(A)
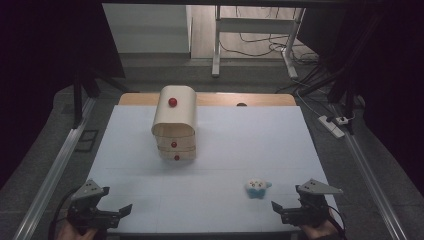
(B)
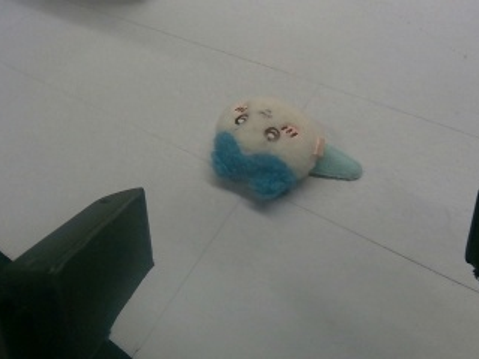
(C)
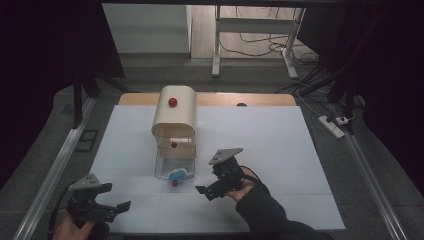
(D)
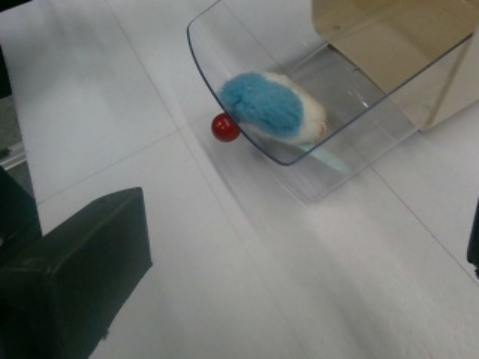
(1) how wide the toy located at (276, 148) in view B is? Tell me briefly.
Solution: The toy located at (276, 148) in view B has a width of 7.2 centimeters.
